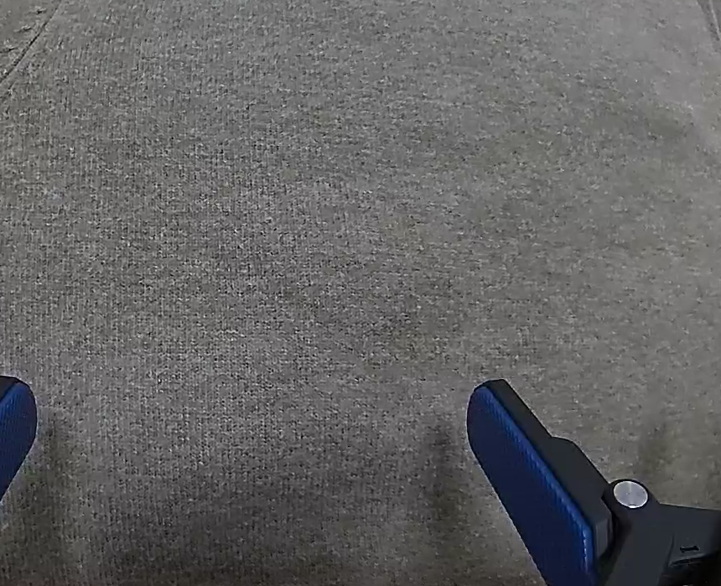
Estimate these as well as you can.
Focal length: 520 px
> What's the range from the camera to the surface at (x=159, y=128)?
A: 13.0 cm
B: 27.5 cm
A
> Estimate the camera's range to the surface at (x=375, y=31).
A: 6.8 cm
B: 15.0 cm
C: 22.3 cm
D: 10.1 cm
B
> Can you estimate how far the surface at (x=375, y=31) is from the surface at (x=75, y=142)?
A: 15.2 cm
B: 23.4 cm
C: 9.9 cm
C
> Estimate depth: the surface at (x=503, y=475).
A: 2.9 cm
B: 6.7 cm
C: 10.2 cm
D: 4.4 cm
C
